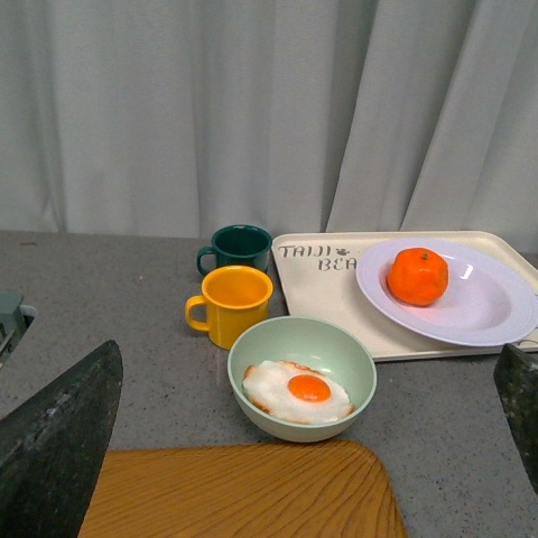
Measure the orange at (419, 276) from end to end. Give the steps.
Actual span ≈ 7.1 cm
Opposite edges: (392, 263), (445, 290)
Span in the image = √((445 - 392)² + (290 - 263)²) = 59 px
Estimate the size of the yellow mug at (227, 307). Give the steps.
Actual span ≈ 8.8 cm
Opposite edges: (209, 333), (256, 269)
Span in the image = √((256 - 209)² + (333 - 269)²) = 79 px
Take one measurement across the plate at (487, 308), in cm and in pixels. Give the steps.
Actual span ≈ 22.6 cm
Opposite edges: (357, 262), (537, 321)
Span in the image = √((537 - 357)² + (321 - 262)²) = 189 px
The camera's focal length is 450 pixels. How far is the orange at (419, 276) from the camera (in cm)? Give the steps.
Distance from the camera = focal length · actual span / span in the image = 450 · 7.1 / 59 = 54.2 cm
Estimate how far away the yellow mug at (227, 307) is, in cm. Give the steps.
Distance from the camera = focal length · actual span / span in the image = 450 · 8.8 / 79 = 50.1 cm
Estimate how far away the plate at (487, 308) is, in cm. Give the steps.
Distance from the camera = focal length · actual span / span in the image = 450 · 22.6 / 189 = 53.8 cm
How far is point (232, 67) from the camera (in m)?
0.565
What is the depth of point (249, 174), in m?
0.643
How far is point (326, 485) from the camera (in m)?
0.351
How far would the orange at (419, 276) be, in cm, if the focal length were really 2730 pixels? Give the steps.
Distance from the camera = focal length · actual span / span in the image = 2730 · 7.1 / 59 = 328.5 cm
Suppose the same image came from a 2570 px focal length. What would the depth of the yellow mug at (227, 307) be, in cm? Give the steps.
Distance from the camera = focal length · actual span / span in the image = 2570 · 8.8 / 79 = 286.3 cm
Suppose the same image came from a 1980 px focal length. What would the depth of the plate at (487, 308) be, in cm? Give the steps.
Distance from the camera = focal length · actual span / span in the image = 1980 · 22.6 / 189 = 236.8 cm
